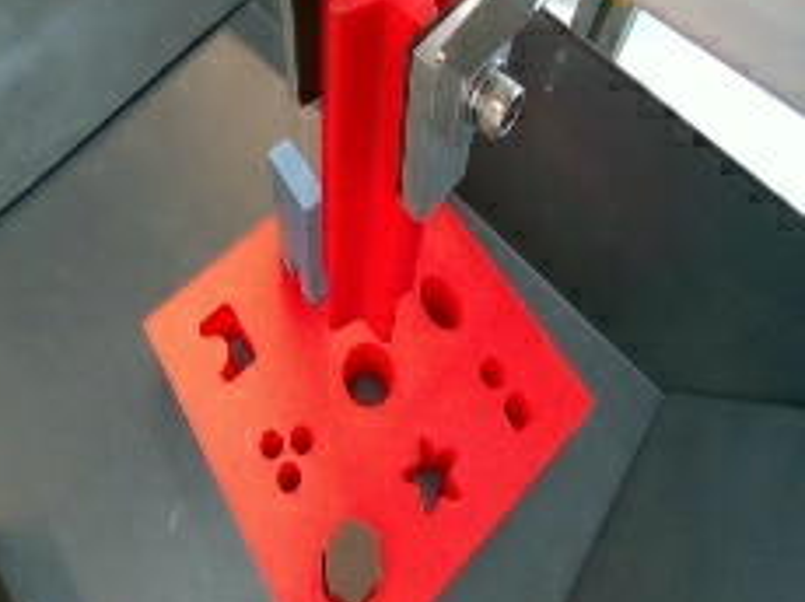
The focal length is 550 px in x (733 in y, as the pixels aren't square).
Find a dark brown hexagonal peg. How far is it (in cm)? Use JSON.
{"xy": [351, 558], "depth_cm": 29.3}
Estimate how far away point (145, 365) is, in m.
0.43
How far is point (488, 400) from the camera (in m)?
0.38
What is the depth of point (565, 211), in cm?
43.3
